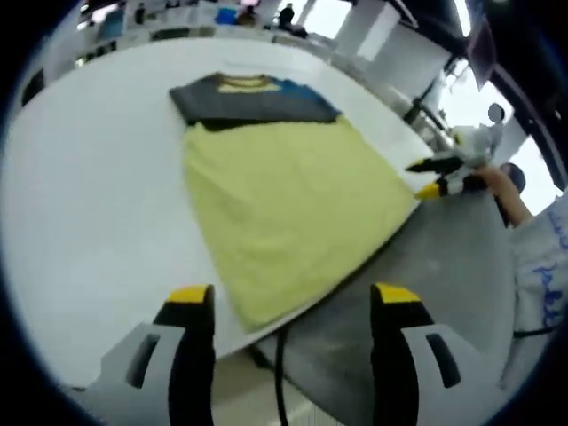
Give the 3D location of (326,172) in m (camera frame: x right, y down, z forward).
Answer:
(0.049, -0.050, 0.260)

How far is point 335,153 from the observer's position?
300mm

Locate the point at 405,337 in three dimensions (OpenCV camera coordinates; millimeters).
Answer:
(47, 54, 54)

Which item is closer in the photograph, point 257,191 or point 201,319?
point 201,319

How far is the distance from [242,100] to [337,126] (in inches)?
7.89

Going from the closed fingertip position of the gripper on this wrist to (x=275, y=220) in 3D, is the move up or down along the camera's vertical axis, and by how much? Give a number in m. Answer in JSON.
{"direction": "up", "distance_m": 0.038}

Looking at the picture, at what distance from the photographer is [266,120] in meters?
0.276

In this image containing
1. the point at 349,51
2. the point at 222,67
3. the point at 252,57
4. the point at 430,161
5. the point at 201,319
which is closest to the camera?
the point at 201,319

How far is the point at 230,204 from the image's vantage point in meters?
0.177

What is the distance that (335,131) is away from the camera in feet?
1.134

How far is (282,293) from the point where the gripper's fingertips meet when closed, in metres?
0.035

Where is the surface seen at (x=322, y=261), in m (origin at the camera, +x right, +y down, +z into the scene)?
(0.031, 0.053, 0.182)

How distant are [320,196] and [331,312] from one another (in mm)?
136

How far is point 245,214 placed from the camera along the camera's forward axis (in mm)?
179

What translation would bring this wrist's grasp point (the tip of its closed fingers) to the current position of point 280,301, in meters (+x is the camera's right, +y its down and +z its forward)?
(-0.007, 0.028, 0.021)

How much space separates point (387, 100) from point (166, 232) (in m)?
4.798

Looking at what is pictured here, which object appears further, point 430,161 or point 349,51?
point 349,51

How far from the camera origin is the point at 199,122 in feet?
0.679

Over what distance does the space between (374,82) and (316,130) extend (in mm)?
4547

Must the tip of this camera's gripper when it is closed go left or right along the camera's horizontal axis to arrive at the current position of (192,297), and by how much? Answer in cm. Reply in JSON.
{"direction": "left", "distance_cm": 5.0}

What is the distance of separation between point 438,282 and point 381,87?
15.507 feet

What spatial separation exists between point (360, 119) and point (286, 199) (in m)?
0.397

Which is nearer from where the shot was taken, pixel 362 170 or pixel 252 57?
pixel 362 170

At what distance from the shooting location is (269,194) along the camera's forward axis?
7.98 inches

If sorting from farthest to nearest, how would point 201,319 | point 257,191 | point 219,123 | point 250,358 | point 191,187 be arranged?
point 219,123 > point 257,191 > point 191,187 > point 250,358 > point 201,319

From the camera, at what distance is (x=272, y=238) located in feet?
0.578

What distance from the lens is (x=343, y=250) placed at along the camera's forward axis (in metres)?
0.198
